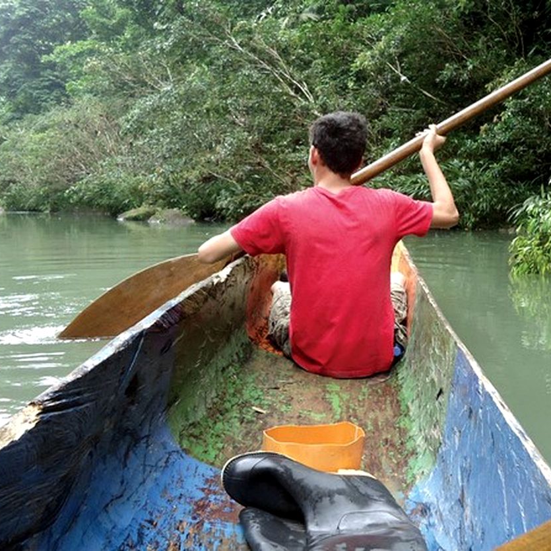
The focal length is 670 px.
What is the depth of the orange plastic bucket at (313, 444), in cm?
170.8
